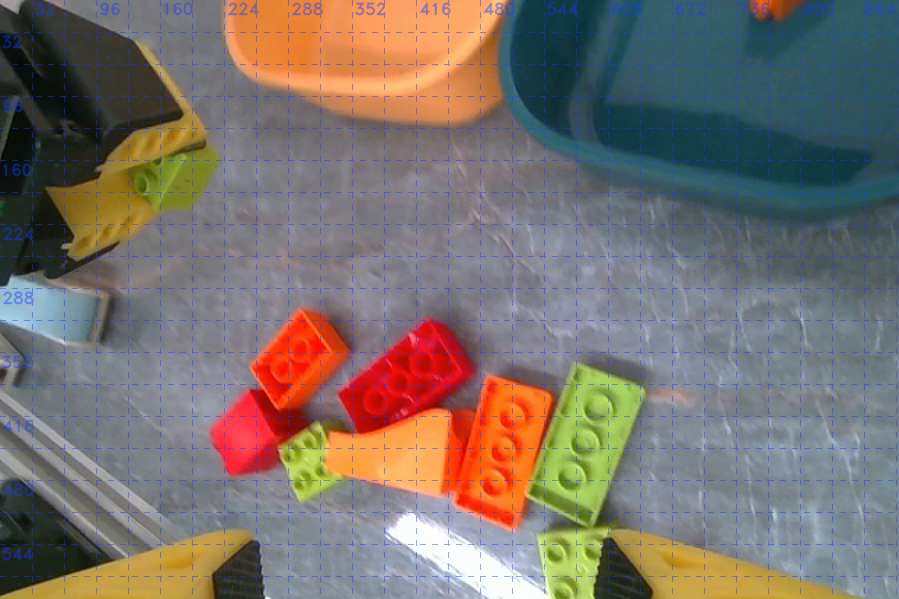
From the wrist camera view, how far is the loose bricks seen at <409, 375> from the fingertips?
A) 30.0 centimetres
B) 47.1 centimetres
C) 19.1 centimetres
C)
